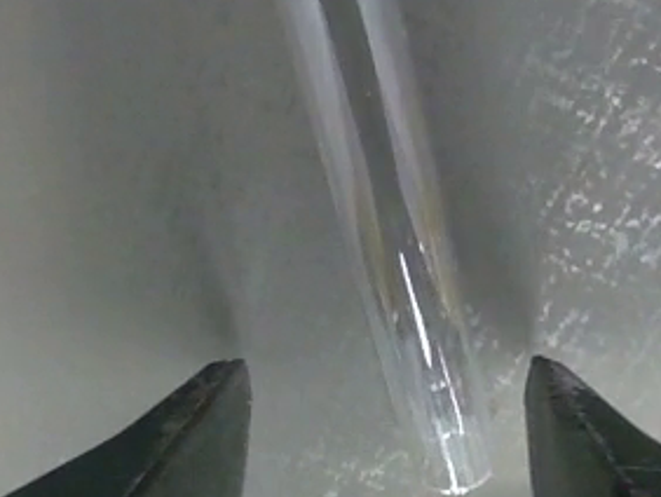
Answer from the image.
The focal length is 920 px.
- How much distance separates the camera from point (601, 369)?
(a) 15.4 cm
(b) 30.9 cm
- a
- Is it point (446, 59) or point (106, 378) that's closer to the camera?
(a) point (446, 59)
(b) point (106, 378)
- a
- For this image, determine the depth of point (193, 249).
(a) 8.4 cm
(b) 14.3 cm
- b
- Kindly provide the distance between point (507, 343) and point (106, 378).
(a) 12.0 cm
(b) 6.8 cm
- b
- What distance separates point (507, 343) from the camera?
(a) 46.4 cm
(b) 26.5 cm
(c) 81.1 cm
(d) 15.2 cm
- d
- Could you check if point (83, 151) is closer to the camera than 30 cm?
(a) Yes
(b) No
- a
